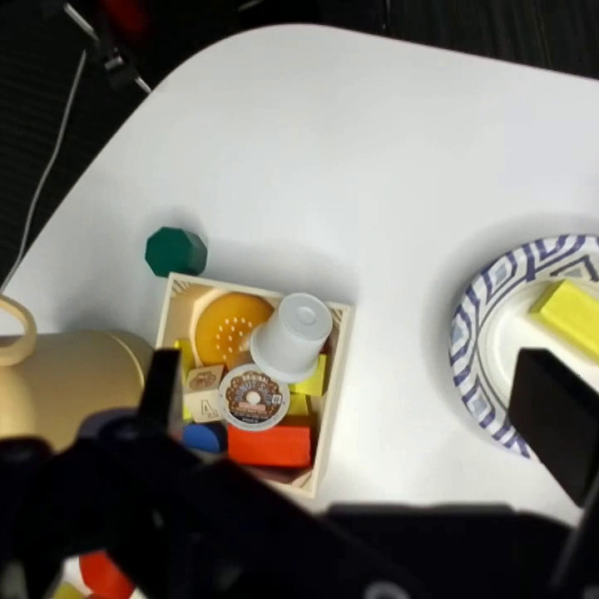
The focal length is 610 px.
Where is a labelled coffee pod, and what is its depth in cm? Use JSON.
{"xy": [253, 398], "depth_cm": 42.4}
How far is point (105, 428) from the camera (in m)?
0.115
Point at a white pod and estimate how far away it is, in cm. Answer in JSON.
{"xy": [294, 334], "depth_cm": 39.2}
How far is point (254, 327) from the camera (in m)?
0.454
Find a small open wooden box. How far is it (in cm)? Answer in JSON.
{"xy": [332, 398], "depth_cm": 43.0}
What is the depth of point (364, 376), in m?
0.460
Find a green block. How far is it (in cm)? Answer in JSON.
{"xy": [175, 252], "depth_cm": 44.9}
